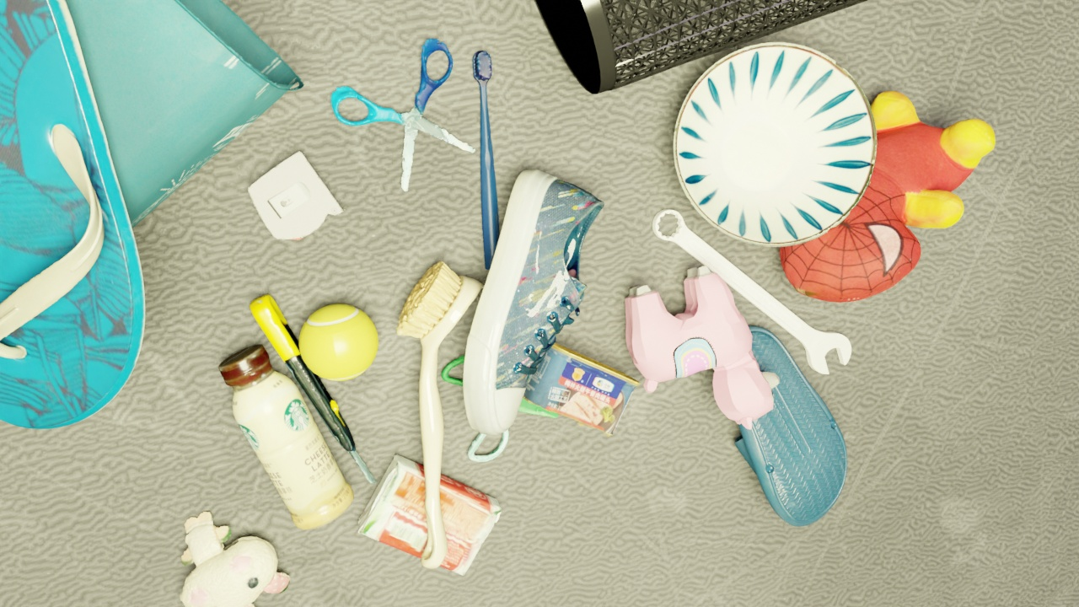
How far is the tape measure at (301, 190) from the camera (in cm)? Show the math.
Opposite edges: (270, 170), (313, 232)
True size ~ 6.3 cm
Size in the image = sqrt((313 - 270)**2 + (232 - 170)**2) = 75 px
Focal length ~ 770 px
Depth = focal length * true size / size in the image = 770 * 6.3 / 75 = 64.7 cm
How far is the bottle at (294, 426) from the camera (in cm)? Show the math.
Opposite edges: (236, 351), (333, 521)
True size ~ 16.8 cm
Size in the image = sqrt((333 - 236)**2 + (521 - 351)**2) = 196 px
Depth = focal length * true size / size in the image = 770 * 16.8 / 196 = 66.0 cm
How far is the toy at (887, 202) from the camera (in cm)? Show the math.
Opposite edges: (960, 121), (846, 301)
True size ~ 20.2 cm
Size in the image = sqrt((960 - 846)**2 + (301 - 121)**2) = 213 px
Depth = focal length * true size / size in the image = 770 * 20.2 / 213 = 73.0 cm
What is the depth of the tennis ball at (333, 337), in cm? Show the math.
Opposite edges: (298, 342), (378, 342)
True size ~ 6.8 cm
Size in the image = 378 - 298 = 80 px
Depth = focal length * true size / size in the image = 770 * 6.8 / 80 = 65.5 cm
